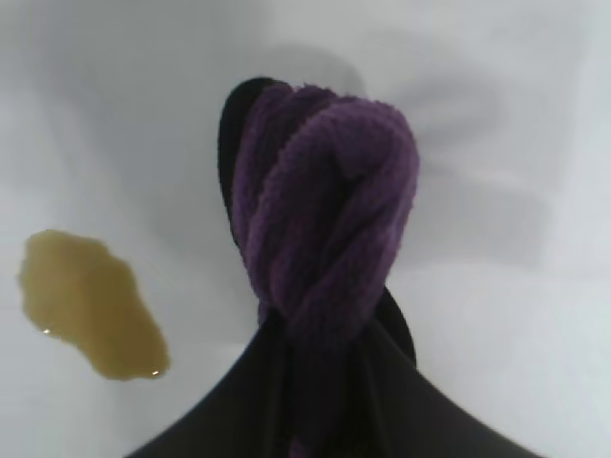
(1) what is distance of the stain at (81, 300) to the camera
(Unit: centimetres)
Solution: 20.0 centimetres.
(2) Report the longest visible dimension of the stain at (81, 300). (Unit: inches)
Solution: 2.8 inches.
